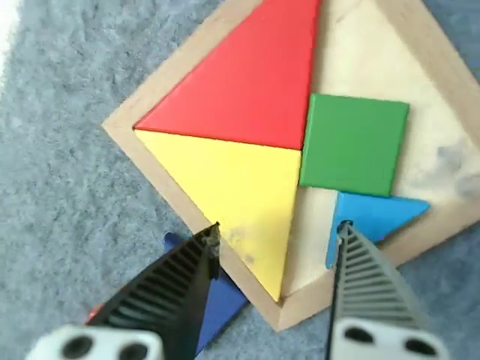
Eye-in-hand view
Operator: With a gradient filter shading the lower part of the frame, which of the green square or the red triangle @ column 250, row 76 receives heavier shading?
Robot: the green square
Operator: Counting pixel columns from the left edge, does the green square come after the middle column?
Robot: yes
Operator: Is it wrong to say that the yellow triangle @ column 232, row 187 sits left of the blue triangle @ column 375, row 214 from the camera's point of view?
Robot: no
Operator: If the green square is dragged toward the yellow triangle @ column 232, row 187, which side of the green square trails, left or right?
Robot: right
